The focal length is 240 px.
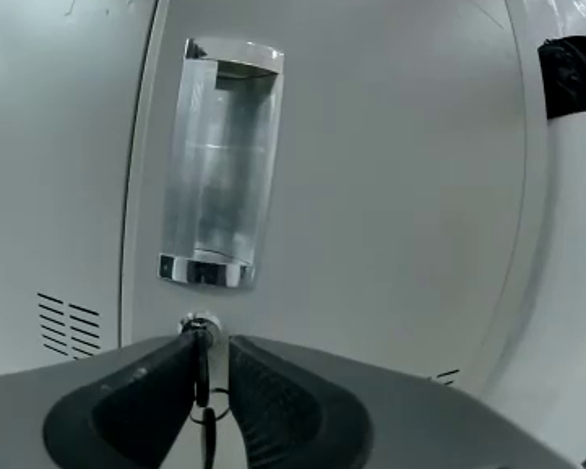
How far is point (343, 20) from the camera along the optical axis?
13.7 cm

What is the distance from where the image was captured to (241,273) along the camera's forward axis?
15.4 centimetres

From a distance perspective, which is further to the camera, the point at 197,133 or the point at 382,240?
the point at 382,240

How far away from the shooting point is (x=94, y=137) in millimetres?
124

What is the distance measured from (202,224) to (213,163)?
4.0cm

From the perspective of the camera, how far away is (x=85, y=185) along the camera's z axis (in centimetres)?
12.8

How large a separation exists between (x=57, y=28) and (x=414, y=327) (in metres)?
0.374

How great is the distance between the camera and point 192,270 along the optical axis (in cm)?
15.0

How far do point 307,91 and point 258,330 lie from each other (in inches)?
6.22

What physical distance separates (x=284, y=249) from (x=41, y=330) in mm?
235

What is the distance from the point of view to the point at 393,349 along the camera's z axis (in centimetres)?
18.1

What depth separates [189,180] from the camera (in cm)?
14.0

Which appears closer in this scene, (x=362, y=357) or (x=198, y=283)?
(x=198, y=283)

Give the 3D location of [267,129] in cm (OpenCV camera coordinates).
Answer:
(-1.3, -6.4, 14.2)

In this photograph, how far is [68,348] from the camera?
149 millimetres

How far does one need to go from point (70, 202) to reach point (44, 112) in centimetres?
8.1

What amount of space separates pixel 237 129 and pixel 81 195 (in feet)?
0.405

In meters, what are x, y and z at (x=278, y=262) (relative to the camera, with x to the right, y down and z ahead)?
(-0.009, 0.017, 0.157)

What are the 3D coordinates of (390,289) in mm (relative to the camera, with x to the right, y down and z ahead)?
(67, 37, 171)

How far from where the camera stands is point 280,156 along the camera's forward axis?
14.6 centimetres

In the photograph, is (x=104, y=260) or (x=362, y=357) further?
(x=362, y=357)
